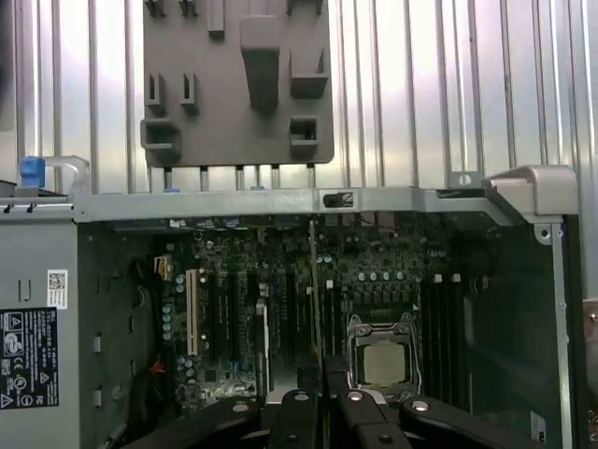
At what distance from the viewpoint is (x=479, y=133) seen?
0.429m

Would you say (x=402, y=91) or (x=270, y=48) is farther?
(x=402, y=91)

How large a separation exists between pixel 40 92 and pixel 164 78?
0.457 feet

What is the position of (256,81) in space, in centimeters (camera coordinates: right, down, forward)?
(-3.8, -13.6, 34.0)

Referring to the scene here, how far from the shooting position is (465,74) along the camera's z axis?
432 mm

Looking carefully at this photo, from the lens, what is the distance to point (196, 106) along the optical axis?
39.4cm

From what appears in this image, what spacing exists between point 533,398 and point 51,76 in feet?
1.857

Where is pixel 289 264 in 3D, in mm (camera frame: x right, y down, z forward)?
(-9, 36, 395)

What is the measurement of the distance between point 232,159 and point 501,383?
347mm

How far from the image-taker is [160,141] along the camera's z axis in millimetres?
383

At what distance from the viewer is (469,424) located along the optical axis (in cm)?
10.0

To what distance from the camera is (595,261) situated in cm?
42.9

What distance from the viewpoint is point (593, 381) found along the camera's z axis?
0.422 m

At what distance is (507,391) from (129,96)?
48.4cm

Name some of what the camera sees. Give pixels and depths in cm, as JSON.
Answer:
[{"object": "processor socket", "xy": [383, 359], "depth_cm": 38.8}]

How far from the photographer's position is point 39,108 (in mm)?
404

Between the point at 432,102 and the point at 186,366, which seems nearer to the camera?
the point at 186,366

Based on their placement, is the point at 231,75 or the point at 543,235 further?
the point at 231,75
